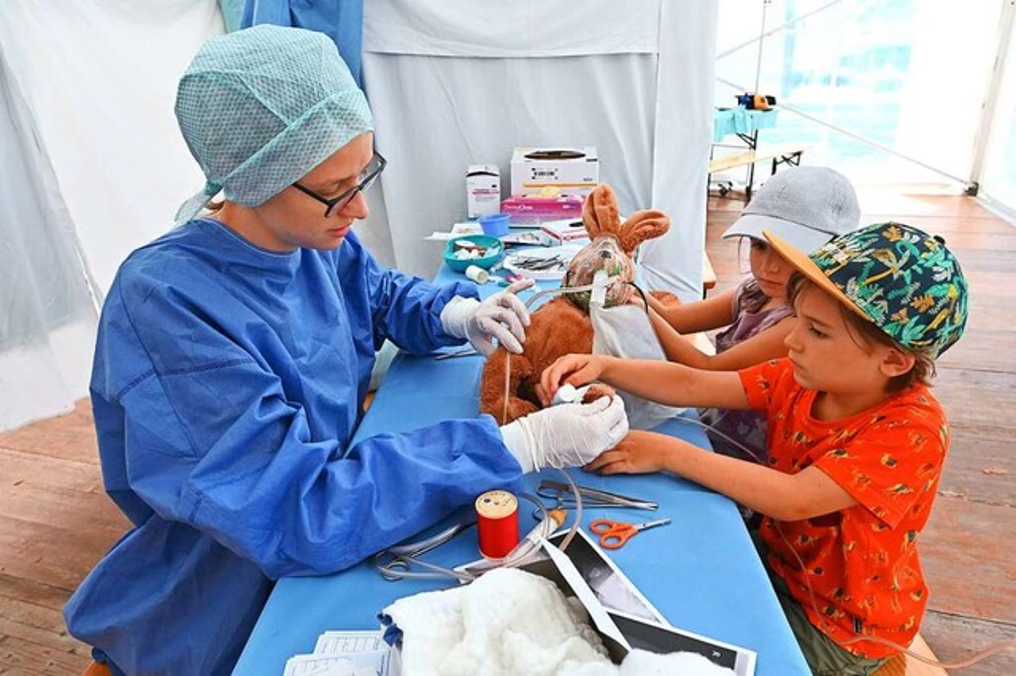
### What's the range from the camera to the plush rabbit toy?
132.1 cm

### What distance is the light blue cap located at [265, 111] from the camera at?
96.9 cm

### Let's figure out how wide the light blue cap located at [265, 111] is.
26.9 cm

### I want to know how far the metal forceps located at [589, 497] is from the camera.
106.5 cm

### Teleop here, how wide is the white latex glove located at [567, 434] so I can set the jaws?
8.1 cm

